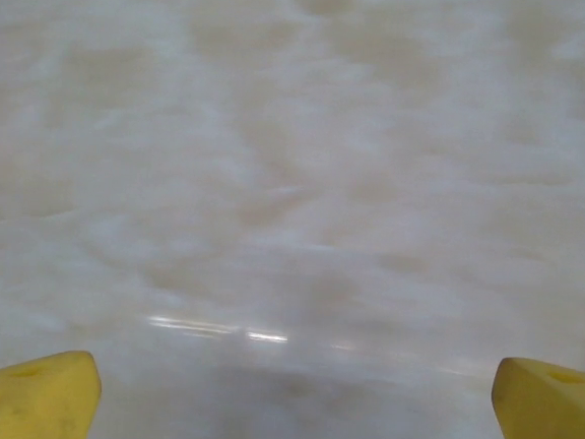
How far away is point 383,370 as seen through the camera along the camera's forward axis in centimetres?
20.5

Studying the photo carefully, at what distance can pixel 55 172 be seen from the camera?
0.24 metres

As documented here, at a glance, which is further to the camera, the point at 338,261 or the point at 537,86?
the point at 537,86

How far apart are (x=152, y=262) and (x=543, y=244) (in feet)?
0.71

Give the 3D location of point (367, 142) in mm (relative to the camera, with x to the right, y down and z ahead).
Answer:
(44, -45, 237)

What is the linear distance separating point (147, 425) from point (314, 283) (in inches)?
4.47

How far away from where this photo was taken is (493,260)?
0.22m

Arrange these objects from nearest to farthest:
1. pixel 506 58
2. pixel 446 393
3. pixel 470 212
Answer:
pixel 446 393 → pixel 470 212 → pixel 506 58

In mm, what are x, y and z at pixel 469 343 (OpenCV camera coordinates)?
(93, 65, 207)

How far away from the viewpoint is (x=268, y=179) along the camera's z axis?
233 millimetres

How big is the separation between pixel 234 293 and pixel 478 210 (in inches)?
5.69

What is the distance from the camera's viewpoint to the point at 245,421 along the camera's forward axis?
20.1 centimetres

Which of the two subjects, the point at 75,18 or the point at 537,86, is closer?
the point at 537,86

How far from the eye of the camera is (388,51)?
0.25m

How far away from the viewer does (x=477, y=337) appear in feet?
0.68

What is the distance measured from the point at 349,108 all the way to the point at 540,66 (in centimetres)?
12.1

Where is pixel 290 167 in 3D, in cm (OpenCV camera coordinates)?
(-0.1, -3.0, 23.5)

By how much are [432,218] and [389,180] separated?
0.03 m

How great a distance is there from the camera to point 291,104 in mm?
245

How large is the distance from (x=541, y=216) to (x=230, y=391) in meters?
0.20

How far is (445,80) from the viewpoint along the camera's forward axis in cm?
24.5

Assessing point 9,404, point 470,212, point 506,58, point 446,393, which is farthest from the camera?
point 506,58

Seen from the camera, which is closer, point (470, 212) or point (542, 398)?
point (542, 398)
